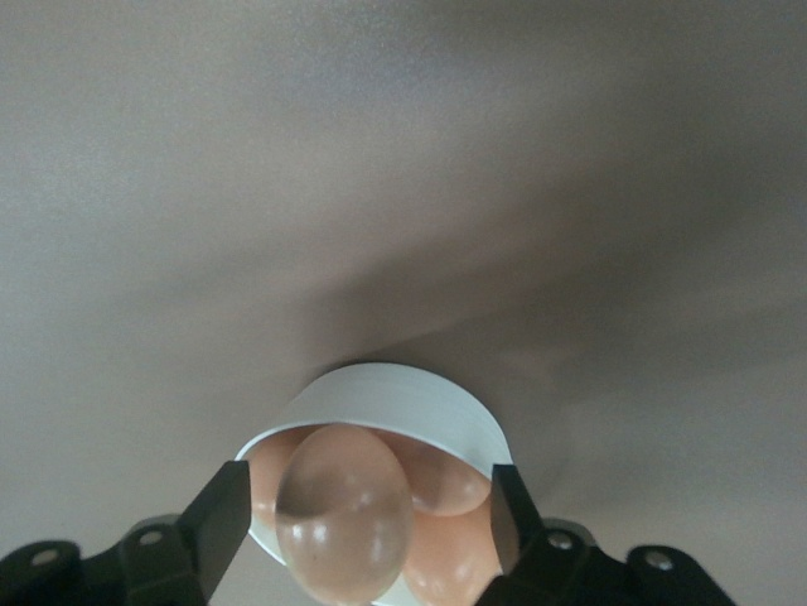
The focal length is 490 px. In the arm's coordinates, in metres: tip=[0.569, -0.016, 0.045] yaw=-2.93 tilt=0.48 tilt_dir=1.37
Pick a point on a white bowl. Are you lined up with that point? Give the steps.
White bowl: at (407, 400)
Where the gripper would land: (374, 482)
Offset right in the image ≈ 0.007 m
Offset up in the image ≈ 0.020 m
Image right, in the arm's axes = (cos(yaw), sin(yaw)) = (cos(-2.93), sin(-2.93)) = (-0.978, -0.210)
Image up, in the arm's axes = (-sin(yaw), cos(yaw)) = (0.210, -0.978)
Move = offset right * image right + offset up * image up = 0.007 * (-0.978, -0.210) + 0.020 * (0.210, -0.978) = (-0.003, -0.021) m
Goal = tip + move = (0.569, -0.016) + (-0.003, -0.021) = (0.566, -0.037) m
Distance to move = sqrt((-0.003)^2 + (-0.021)^2) = 0.021 m
Lined up (within 0.02 m)? 0.021 >= 0.02, so no
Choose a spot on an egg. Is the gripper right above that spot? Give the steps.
Egg: at (346, 511)
Where the gripper would land: (374, 482)
Offset right in the image ≈ -0.002 m
Offset up in the image ≈ 0.016 m, ignoring height (the point only appears below the landing spot because of the viewpoint)
Image right, in the arm's axes = (cos(yaw), sin(yaw)) = (cos(-2.93), sin(-2.93)) = (-0.978, -0.210)
Image up, in the arm's axes = (-sin(yaw), cos(yaw)) = (0.210, -0.978)
Move = offset right * image right + offset up * image up = -0.002 * (-0.978, -0.210) + 0.016 * (0.210, -0.978) = (0.005, -0.015) m
Goal = tip + move = (0.569, -0.016) + (0.005, -0.015) = (0.574, -0.031) m
Distance to move = sqrt(0.005^2 + (-0.015)^2) = 0.016 m
Lined up (within 0.02 m)? 0.016 < 0.02, so yes
